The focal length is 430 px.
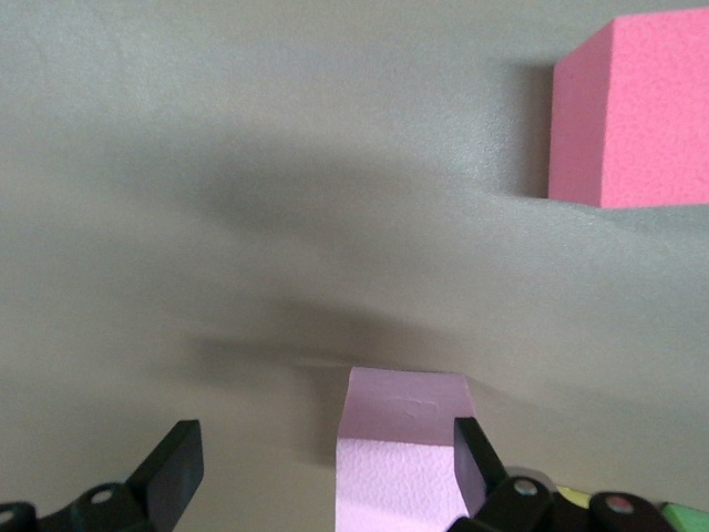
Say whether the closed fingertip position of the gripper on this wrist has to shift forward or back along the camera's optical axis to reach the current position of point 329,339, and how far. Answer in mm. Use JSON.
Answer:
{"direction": "forward", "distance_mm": 61}

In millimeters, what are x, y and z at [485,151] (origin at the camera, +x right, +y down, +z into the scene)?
(59, -53, 196)

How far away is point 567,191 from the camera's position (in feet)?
0.562

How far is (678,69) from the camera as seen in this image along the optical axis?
13.1 cm

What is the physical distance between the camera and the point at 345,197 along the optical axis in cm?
20.7

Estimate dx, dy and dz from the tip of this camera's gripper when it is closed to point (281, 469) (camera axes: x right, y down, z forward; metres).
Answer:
(-0.032, 0.056, 0.082)

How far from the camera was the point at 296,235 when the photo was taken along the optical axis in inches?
8.44

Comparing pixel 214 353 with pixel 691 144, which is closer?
pixel 691 144

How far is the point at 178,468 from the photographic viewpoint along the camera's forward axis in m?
0.130

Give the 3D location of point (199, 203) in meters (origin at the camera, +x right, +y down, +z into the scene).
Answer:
(-0.080, -0.033, 0.217)

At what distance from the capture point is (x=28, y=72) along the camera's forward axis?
0.695ft

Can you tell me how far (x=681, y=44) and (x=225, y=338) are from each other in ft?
0.738

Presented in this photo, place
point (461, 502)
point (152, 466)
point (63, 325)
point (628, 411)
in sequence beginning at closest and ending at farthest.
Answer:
point (152, 466), point (461, 502), point (628, 411), point (63, 325)

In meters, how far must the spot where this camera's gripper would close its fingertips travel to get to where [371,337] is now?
0.065

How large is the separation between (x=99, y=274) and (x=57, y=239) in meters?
0.029

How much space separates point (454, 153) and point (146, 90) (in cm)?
15.1

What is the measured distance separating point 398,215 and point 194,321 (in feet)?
0.405

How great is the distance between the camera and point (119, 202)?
221 millimetres

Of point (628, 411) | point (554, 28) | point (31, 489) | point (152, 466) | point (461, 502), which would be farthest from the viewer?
point (31, 489)

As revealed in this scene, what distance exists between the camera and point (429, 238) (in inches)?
8.15

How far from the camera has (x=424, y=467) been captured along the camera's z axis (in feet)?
0.528

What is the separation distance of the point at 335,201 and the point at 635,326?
0.157 meters

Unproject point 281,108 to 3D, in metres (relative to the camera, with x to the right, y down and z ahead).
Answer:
(-0.035, -0.075, 0.202)

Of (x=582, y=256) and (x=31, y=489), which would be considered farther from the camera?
(x=31, y=489)

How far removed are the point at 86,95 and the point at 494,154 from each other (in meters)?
0.201

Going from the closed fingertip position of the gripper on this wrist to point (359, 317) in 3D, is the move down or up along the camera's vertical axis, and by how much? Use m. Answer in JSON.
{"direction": "up", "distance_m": 0.034}
